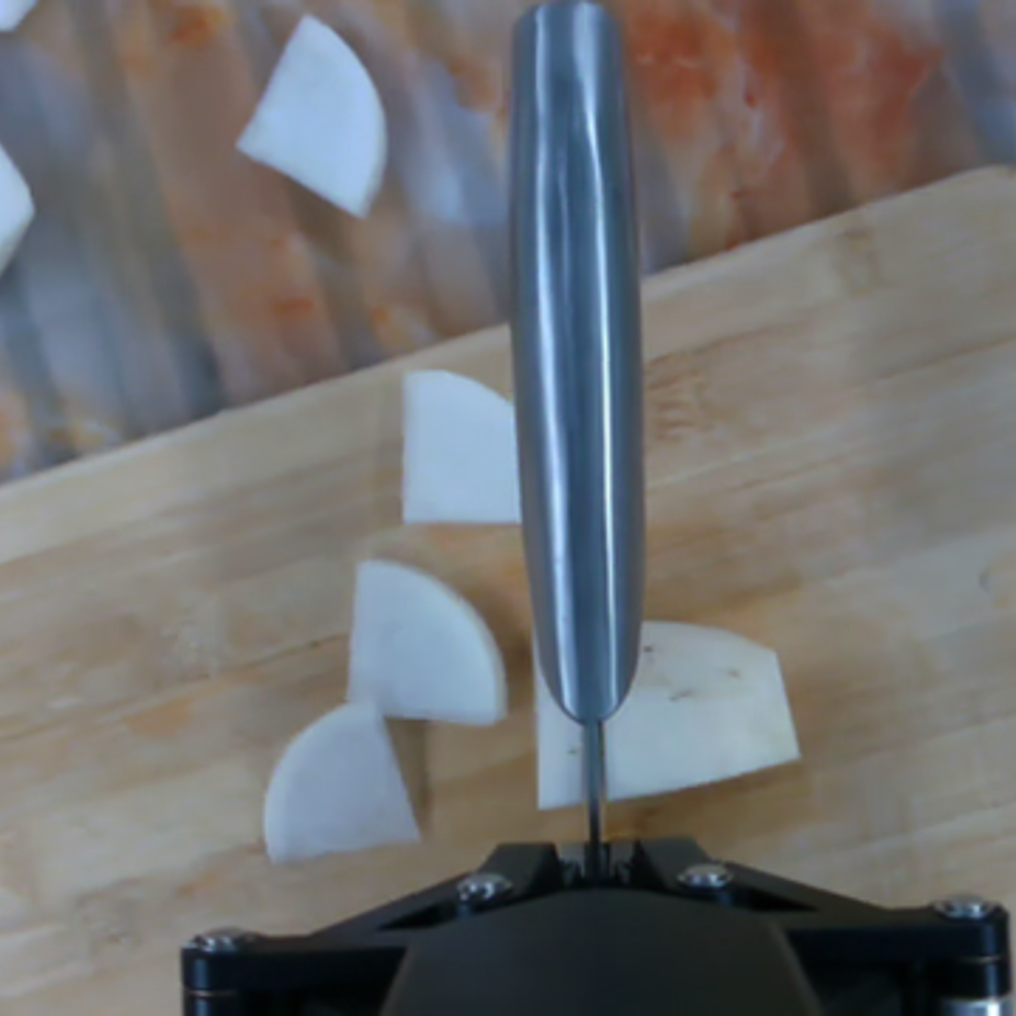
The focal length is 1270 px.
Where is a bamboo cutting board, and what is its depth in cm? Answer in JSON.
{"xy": [21, 675], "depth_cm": 30.3}
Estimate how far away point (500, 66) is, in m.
0.308
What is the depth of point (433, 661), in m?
0.291
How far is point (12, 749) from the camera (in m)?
0.304
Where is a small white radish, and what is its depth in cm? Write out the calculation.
Location: (317, 136)
Edge pixels: (298, 181), (362, 64)
Apparent size = sqrt((362 - 298)^2 + (181 - 64)^2) = 133 px
True size ≈ 3.2 cm
Depth = focal length * true size / apparent size = 1270 * 3.2 / 133 = 30.6 cm
